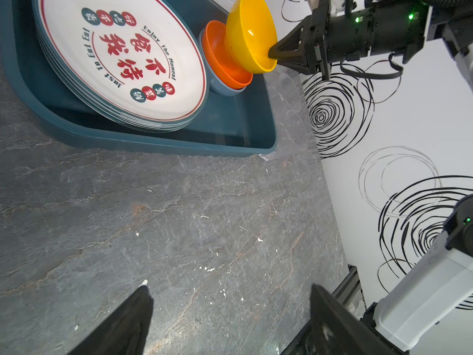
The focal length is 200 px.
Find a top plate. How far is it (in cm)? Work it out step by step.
Position in the image: (128, 47)
Edge pixels: (64, 61), (202, 61)
Span in the image = 202 − 64 = 138 px
True span ≈ 18.3 cm
Depth = focal length × true span ÷ span in the image = 200 × 18.3 ÷ 138 = 26.5 cm
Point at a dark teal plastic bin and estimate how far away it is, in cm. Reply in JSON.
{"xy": [232, 128], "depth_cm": 39.9}
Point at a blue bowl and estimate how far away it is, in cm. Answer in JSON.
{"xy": [218, 86], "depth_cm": 35.3}
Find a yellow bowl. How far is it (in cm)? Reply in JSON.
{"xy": [250, 57], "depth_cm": 30.8}
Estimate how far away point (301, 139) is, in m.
0.63
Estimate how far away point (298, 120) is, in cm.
64.4
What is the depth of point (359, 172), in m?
0.67
